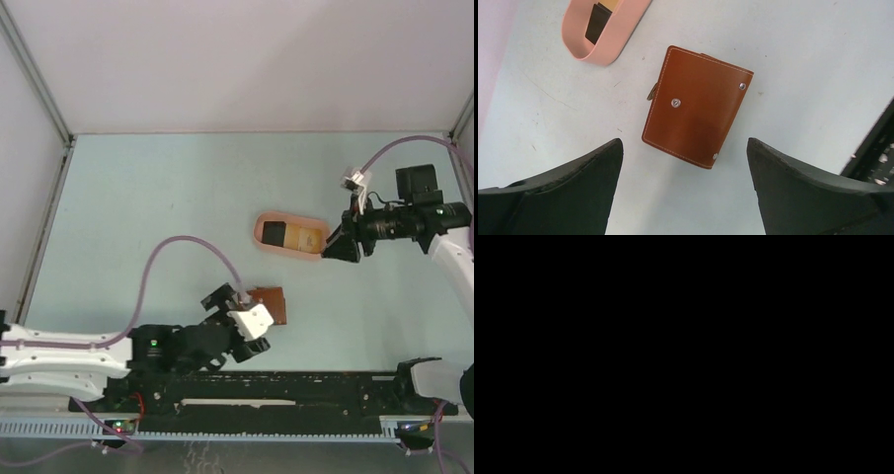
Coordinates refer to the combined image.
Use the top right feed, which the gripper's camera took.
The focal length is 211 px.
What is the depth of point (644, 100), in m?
0.278
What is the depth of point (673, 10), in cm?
26.1
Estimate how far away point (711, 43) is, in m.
0.232
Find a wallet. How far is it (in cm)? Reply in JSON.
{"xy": [684, 142], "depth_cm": 21.0}
